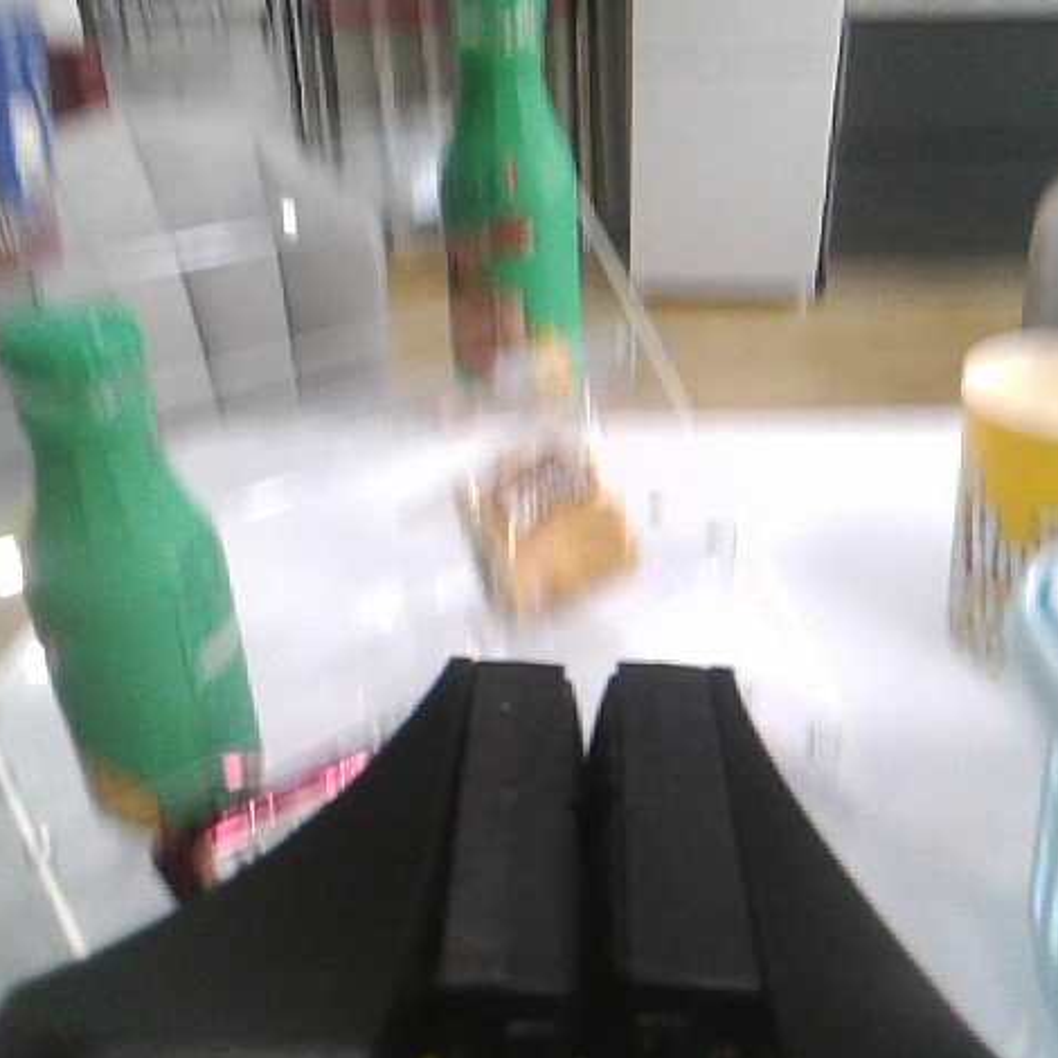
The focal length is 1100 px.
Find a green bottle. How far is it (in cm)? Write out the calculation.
Pixel: (131, 606)
Endpoints: (58, 309), (186, 820)
Size in pixels = √((186 − 58)² + (820 − 309)²) = 527 px
Actual size ≈ 18.8 cm
Distance = focal length × actual size / size in pixels = 1100 × 18.8 / 527 = 39.2 cm
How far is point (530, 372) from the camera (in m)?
0.533
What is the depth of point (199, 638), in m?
0.384
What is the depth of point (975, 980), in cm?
47.5
